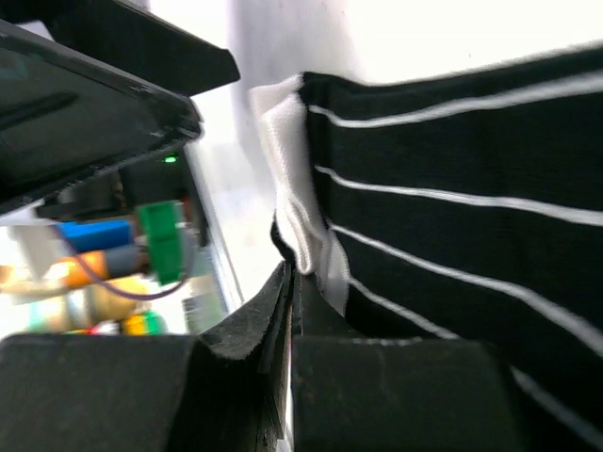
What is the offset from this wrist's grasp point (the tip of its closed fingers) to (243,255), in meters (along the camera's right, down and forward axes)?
(-0.046, 0.006, 0.138)

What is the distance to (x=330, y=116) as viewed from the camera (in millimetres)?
108

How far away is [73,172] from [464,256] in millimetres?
122

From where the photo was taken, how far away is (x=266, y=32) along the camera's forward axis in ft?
0.507

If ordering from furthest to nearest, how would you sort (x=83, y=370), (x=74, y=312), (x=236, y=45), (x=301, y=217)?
(x=74, y=312), (x=236, y=45), (x=301, y=217), (x=83, y=370)

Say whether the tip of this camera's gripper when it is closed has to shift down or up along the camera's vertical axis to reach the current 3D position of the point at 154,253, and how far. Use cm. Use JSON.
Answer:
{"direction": "down", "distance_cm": 4.4}

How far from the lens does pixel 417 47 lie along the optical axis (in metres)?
0.081

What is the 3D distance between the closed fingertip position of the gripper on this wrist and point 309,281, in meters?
0.031

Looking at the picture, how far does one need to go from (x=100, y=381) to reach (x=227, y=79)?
0.172 m

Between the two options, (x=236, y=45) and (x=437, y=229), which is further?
(x=236, y=45)

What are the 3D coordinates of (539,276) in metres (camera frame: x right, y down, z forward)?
(0.038, 0.009, 0.061)

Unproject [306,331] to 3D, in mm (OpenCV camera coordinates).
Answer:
(-1, 23, 79)

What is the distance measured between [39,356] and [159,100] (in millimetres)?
97

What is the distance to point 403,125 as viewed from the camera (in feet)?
0.273

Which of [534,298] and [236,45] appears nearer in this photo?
[534,298]

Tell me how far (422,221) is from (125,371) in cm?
6.7

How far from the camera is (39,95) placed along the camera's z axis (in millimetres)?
108

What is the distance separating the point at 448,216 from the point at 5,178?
0.136m

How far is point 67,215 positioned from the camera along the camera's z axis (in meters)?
0.379

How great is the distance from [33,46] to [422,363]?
12.5cm

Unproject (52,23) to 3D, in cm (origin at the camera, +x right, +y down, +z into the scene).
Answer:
(-11.6, -9.1, 16.5)

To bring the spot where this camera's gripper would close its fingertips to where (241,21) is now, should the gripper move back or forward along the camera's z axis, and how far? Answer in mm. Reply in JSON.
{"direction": "forward", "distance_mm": 30}

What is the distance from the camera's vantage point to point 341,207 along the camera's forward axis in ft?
0.365

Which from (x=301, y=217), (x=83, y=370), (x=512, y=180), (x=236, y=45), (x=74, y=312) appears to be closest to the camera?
(x=83, y=370)

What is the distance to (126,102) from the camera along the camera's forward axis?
11.1 cm

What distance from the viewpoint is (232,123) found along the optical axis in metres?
0.236

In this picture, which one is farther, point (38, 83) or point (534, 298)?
point (38, 83)
